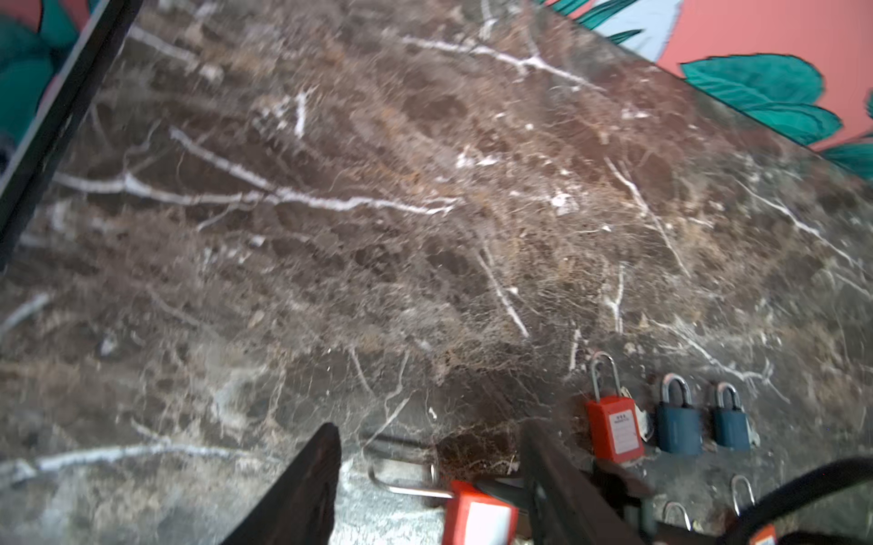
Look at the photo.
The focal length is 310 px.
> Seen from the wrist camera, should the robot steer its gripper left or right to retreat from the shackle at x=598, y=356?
left
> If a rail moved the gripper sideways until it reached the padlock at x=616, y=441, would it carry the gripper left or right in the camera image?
right
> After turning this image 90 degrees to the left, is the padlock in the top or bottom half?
top
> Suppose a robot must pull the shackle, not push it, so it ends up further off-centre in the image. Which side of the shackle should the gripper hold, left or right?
right
